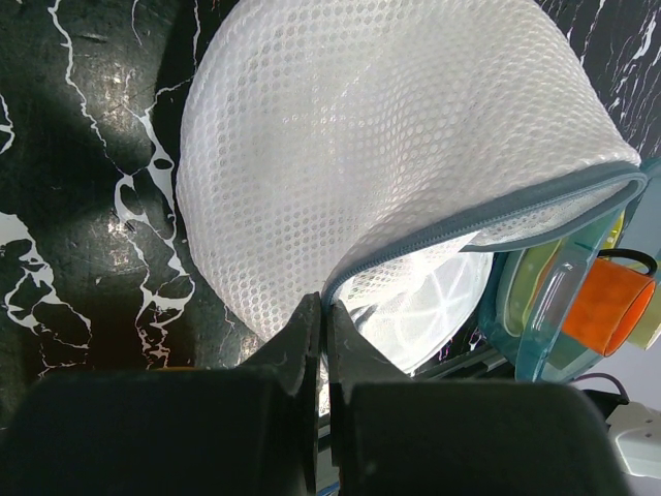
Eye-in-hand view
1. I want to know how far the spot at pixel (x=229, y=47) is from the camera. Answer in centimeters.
14.5
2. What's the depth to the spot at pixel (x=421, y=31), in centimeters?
14.3
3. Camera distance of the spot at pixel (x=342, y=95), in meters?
0.154
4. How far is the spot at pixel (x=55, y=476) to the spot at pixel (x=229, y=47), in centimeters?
14.7
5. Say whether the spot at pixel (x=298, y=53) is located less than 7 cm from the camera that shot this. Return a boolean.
false
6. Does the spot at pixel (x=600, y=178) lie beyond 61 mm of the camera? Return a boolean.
true
